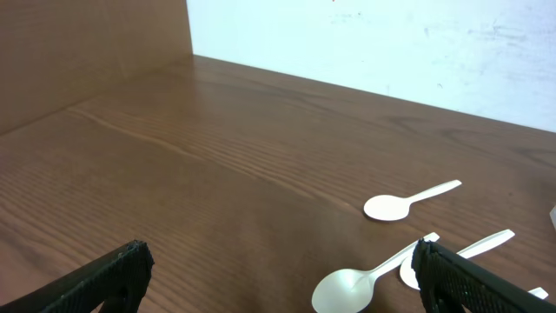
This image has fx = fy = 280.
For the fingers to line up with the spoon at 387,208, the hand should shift twelve centimetres right.
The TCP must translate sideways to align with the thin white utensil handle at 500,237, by twenty-four centimetres right.
